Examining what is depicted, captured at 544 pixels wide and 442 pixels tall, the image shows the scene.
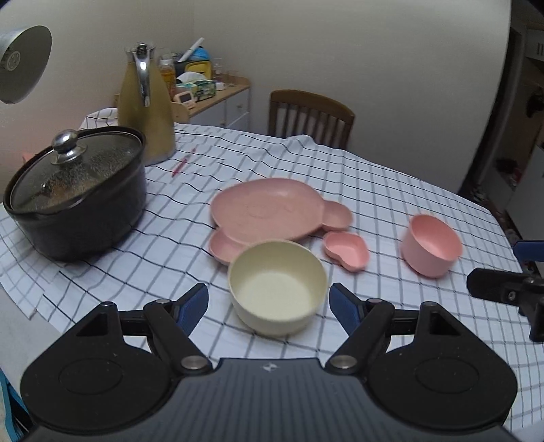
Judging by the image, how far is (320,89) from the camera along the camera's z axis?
113.0cm

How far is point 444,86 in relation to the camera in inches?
35.05

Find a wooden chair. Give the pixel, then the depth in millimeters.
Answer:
(309, 115), 1203 millimeters

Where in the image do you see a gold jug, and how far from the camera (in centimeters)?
(146, 102), 42.6 centimeters

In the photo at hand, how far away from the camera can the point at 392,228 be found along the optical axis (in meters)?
0.452

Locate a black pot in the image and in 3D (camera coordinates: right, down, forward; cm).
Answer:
[78, 204], at (-22.9, -2.6, 24.2)

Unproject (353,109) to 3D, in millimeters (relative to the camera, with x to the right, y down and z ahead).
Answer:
(425, -590, 1144)

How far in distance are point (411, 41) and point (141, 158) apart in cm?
125.1

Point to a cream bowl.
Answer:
[277, 289]

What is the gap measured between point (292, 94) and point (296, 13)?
439 millimetres

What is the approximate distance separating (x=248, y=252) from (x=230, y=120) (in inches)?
37.33

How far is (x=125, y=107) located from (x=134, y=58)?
0.368 ft

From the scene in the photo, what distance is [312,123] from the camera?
1.224 meters

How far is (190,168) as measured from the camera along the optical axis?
21.36 inches

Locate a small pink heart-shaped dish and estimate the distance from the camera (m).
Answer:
(347,250), 0.396 m

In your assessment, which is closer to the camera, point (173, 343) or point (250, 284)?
point (173, 343)

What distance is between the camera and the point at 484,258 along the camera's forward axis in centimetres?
40.9

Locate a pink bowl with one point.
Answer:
[430,244]

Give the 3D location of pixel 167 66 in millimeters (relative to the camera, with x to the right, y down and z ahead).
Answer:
(-352, -556, 705)

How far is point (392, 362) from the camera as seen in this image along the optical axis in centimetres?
5.4

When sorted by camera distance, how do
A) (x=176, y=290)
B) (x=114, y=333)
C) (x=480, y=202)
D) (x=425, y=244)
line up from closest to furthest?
(x=114, y=333), (x=176, y=290), (x=425, y=244), (x=480, y=202)

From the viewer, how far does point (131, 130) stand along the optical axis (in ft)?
1.300

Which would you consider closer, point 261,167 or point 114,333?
point 114,333
